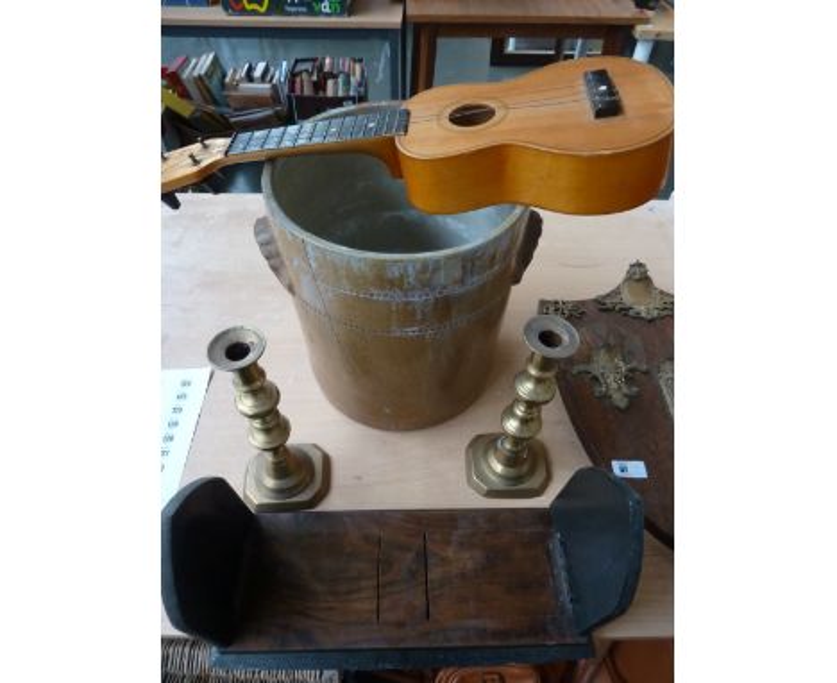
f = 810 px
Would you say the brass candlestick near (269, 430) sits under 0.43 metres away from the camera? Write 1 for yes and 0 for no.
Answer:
0
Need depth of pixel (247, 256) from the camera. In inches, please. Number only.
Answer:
44.0
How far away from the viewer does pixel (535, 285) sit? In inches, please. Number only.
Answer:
43.1
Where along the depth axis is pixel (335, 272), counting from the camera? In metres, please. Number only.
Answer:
0.727
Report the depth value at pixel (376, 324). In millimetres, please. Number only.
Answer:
762
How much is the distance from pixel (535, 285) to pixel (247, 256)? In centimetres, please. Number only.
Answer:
39.8
